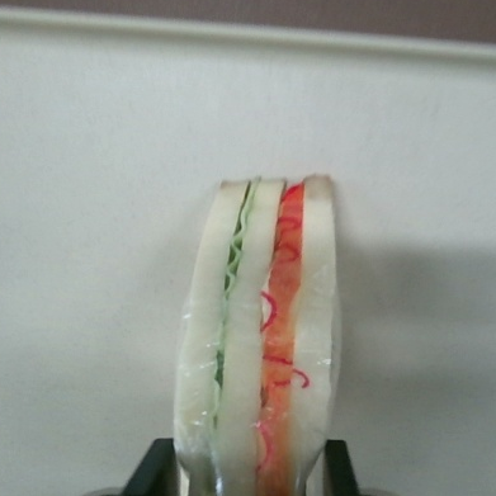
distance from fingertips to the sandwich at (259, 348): 4.1 centimeters
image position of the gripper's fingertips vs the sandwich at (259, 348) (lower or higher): lower
